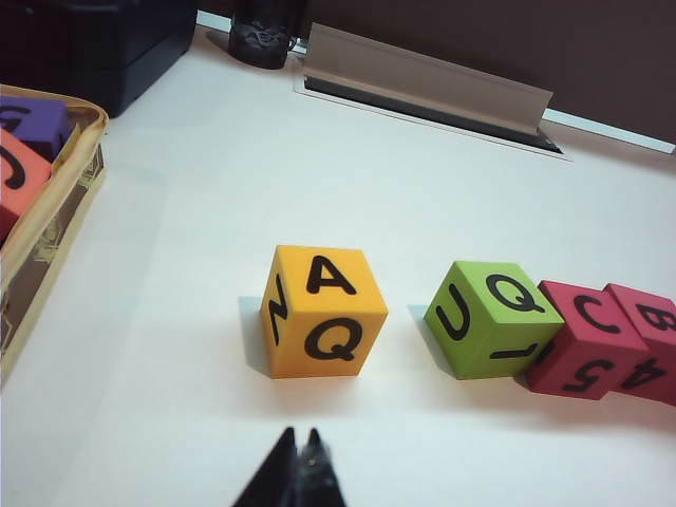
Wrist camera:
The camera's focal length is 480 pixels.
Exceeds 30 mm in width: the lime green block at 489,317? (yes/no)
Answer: Yes.
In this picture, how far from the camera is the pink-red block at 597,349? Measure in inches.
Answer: 10.8 in.
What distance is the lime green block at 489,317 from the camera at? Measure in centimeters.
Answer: 26.1 cm.
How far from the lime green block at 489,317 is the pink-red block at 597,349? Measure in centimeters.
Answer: 6.8 cm.
